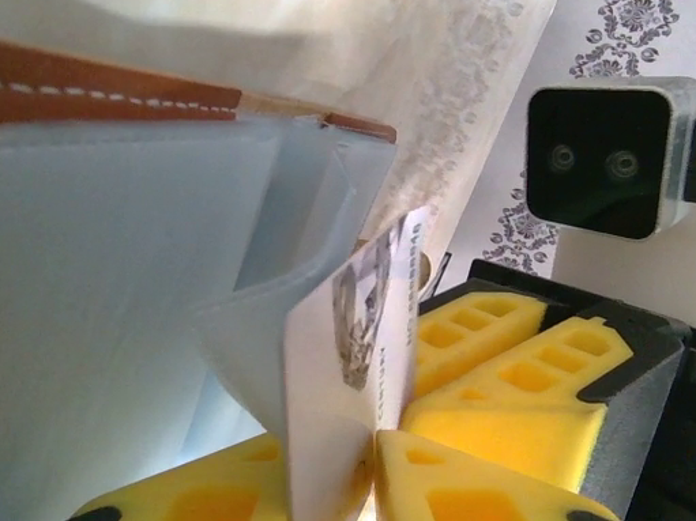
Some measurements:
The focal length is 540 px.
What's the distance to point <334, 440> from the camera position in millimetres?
76
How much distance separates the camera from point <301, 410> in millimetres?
65
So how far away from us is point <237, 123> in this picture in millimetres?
85
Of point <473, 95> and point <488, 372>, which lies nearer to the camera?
point <488, 372>
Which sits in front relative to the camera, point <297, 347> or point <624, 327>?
point <297, 347>
